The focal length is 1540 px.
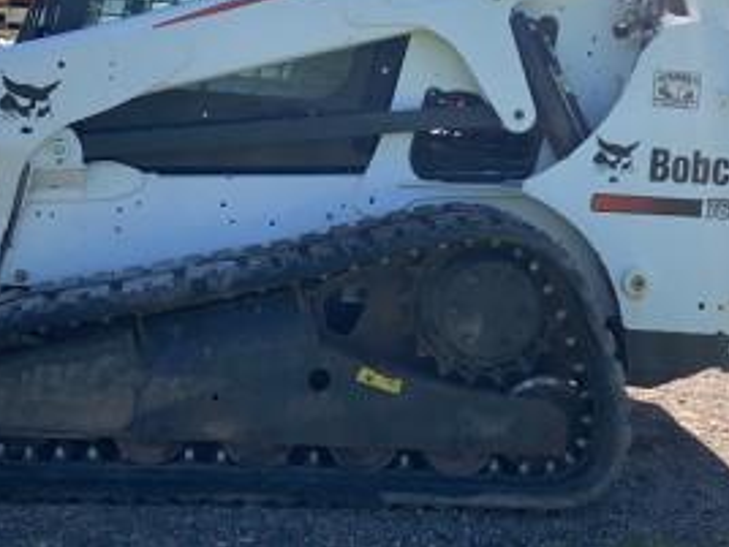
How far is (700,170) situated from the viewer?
212 inches

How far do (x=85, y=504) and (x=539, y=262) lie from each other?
1.68 m

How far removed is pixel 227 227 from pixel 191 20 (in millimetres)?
721

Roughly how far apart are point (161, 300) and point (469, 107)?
1292 millimetres

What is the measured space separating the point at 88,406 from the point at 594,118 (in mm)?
2052

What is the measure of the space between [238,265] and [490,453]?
1.05 m

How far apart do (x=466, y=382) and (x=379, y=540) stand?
0.61m

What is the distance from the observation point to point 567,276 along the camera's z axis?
5.04m

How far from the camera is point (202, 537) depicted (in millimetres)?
4790

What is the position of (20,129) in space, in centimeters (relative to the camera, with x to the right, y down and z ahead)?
(-114, -48, 508)

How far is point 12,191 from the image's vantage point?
16.8ft

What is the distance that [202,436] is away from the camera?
16.6ft

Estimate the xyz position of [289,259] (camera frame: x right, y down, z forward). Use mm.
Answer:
(-243, -45, 4987)

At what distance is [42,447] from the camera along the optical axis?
5096mm

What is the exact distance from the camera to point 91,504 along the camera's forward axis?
5025 mm

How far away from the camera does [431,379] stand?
508 cm

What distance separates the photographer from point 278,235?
17.4ft

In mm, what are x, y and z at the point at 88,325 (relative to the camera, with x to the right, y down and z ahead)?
(-898, 167, 4999)
